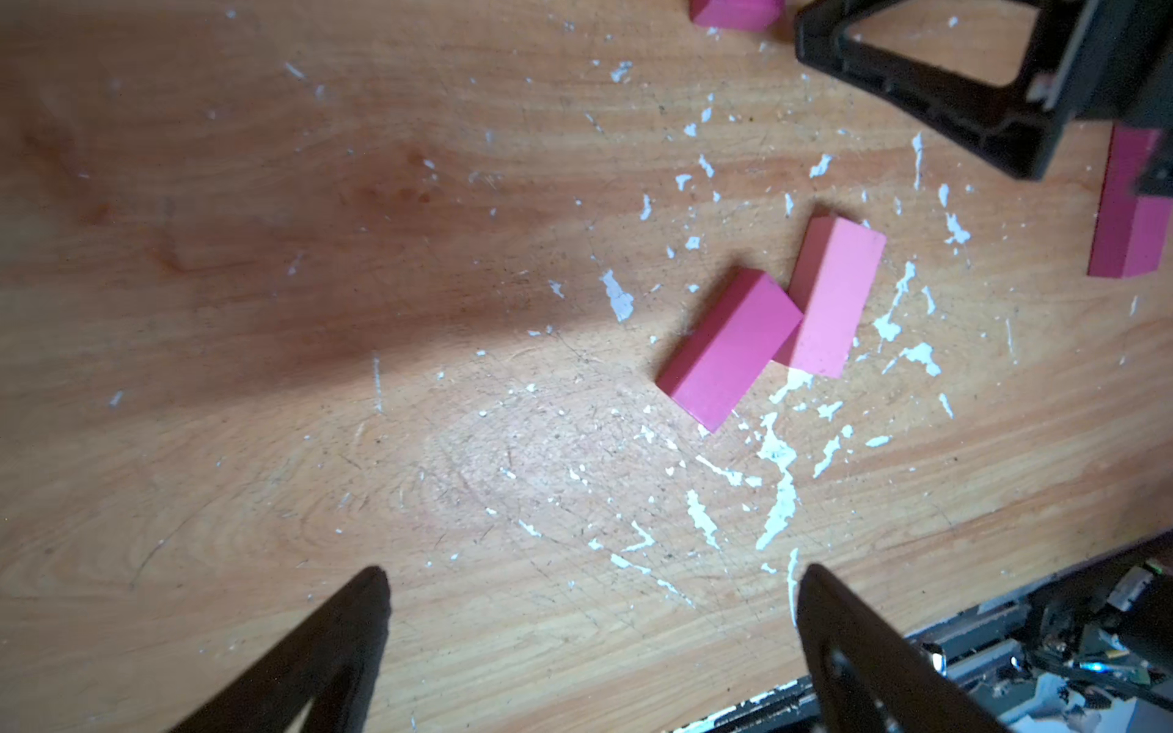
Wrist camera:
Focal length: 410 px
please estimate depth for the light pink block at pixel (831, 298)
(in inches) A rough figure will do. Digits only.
7
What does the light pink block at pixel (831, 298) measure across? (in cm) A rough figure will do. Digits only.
3
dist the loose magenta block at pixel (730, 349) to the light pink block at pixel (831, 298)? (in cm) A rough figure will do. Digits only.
5
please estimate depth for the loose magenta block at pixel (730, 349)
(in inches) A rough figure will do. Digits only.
6
